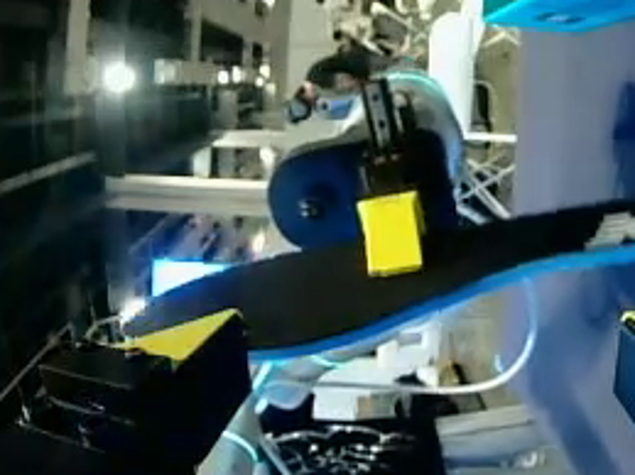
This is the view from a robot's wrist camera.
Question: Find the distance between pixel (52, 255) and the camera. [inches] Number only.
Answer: 240.4

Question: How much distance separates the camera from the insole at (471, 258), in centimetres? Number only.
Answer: 19.1

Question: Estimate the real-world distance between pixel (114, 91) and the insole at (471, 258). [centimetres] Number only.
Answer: 751.0

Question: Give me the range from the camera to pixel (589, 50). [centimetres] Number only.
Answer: 58.4

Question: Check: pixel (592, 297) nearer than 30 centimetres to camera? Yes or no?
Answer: no

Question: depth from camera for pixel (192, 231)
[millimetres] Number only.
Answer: 7522

